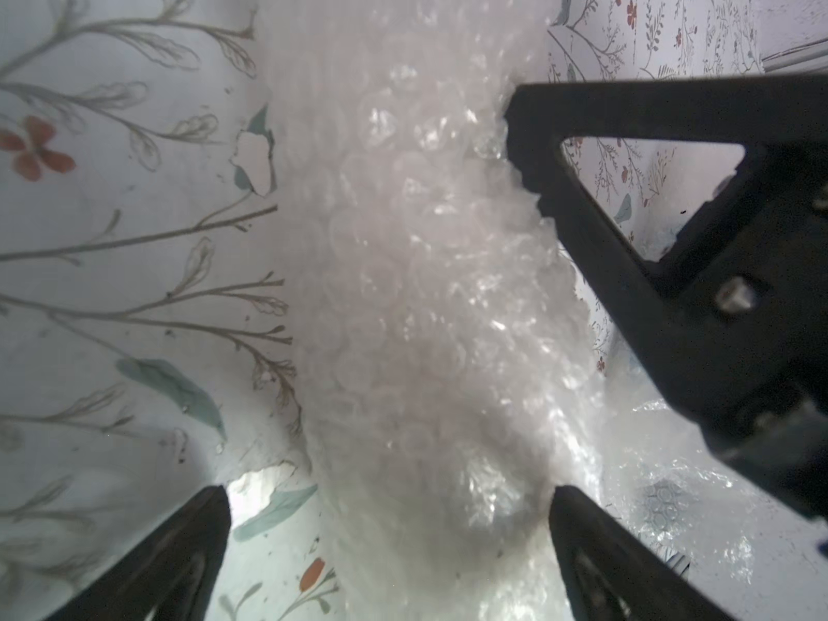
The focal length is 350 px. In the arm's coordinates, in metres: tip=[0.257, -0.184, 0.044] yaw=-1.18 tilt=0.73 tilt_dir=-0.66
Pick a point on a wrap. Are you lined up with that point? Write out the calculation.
Wrap: pixel (410, 322)
Going straight down, the gripper lands at: (400, 503)
Gap right in the picture ~ 0.001 m
Gap up in the picture ~ 0.048 m
Picture right, in the arm's axes = (cos(yaw), sin(yaw)) = (cos(-1.18), sin(-1.18)) = (0.381, -0.925)
Picture up, in the arm's axes = (-sin(yaw), cos(yaw)) = (0.925, 0.381)
Move = gap right * picture right + gap up * picture up = 0.001 * (0.381, -0.925) + 0.048 * (0.925, 0.381) = (0.045, 0.017) m
Target = tip + move = (0.257, -0.184) + (0.045, 0.017) = (0.302, -0.167) m
Length of the move = sqrt(0.045**2 + 0.017**2) = 0.048 m
Lined up (within 0.02 m)? 0.048 >= 0.02, so no
